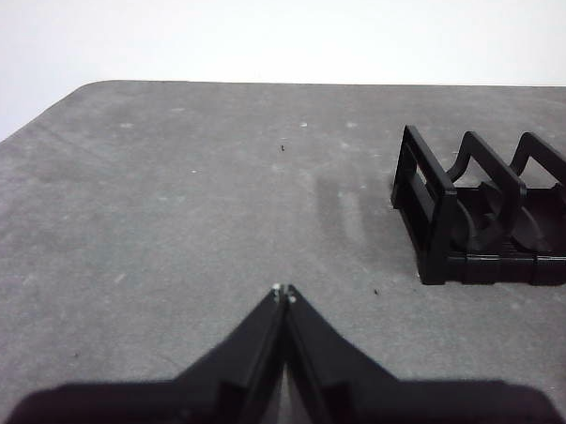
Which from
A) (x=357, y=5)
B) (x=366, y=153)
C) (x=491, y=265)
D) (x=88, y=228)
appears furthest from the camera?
(x=357, y=5)

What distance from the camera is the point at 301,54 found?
729 mm

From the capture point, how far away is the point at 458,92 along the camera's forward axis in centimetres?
71.1

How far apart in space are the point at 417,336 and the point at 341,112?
1.368 feet

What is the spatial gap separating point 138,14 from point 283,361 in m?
0.71

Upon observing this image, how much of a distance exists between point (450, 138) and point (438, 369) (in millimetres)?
371

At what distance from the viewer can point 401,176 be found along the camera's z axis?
1.260 ft

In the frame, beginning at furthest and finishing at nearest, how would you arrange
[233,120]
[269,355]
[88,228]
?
[233,120]
[88,228]
[269,355]

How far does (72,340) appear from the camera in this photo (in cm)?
26.3

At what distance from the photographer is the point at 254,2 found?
2.244 ft

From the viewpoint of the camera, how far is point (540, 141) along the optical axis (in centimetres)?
34.6

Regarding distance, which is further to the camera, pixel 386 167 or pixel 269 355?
pixel 386 167

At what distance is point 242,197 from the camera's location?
41.0cm

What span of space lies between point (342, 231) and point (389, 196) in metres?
0.08

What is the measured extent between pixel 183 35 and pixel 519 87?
57.6 cm

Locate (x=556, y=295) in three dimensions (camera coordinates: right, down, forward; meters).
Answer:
(0.194, 0.059, 0.304)

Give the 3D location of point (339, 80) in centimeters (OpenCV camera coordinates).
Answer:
(9.9, -23.3, 75.3)

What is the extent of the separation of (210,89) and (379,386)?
70.0cm

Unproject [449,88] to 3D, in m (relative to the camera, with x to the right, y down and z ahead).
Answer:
(0.282, -0.210, 0.727)

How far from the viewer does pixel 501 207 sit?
29.6 cm

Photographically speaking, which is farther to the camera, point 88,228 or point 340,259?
point 88,228

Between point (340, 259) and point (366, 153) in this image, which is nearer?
point (340, 259)

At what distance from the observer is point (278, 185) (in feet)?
1.42
